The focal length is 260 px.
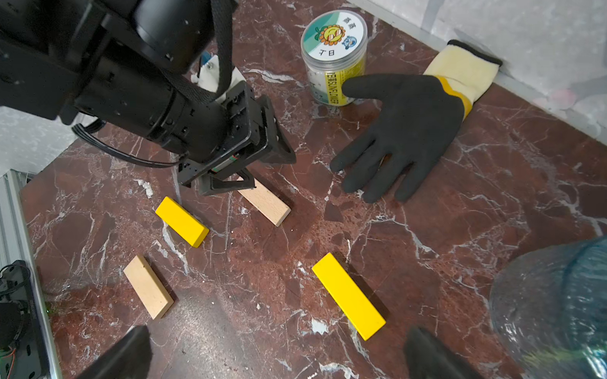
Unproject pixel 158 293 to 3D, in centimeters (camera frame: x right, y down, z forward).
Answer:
(-20.2, 13.4, 34.1)

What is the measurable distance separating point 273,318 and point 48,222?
1.505 ft

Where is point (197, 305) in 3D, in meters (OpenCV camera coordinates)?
(-0.145, 0.147, 0.340)

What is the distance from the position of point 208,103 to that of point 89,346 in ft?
1.266

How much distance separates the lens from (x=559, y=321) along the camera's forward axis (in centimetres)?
19.6

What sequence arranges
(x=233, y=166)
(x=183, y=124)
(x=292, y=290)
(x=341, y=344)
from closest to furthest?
1. (x=183, y=124)
2. (x=233, y=166)
3. (x=341, y=344)
4. (x=292, y=290)

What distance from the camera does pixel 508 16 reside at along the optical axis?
35.1 centimetres

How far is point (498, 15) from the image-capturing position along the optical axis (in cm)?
35.7

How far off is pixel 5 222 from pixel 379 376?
69.3 centimetres

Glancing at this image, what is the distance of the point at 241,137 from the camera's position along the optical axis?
21.8 centimetres

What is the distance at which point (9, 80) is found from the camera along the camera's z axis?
0.113 meters

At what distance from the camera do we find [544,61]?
35.4cm

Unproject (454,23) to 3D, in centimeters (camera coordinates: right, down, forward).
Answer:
(21.9, -22.7, 40.4)

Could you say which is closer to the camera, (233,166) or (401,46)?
(233,166)

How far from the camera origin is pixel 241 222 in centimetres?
36.9

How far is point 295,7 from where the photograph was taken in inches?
19.32

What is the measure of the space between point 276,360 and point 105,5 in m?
0.340

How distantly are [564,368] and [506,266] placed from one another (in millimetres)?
105

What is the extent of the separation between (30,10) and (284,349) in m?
0.344

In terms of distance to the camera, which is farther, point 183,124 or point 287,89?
point 287,89

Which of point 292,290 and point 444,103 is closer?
point 292,290

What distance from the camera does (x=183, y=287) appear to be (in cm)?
35.2

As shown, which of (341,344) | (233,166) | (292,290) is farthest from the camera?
(292,290)
